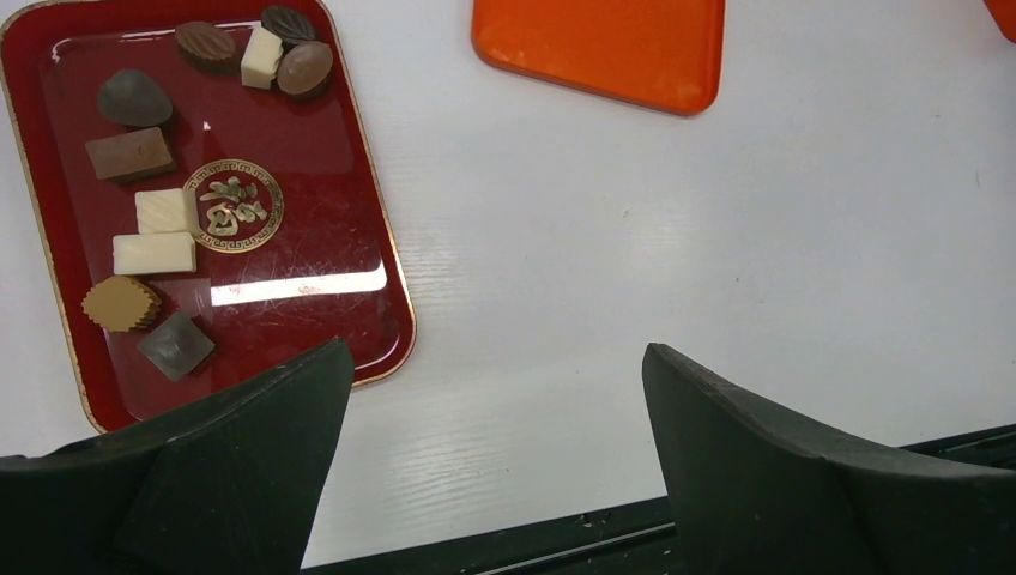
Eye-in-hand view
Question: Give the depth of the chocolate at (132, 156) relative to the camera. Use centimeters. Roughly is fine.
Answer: 27 cm

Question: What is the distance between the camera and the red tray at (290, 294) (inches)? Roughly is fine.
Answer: 12 in

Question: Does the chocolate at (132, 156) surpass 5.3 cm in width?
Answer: nope

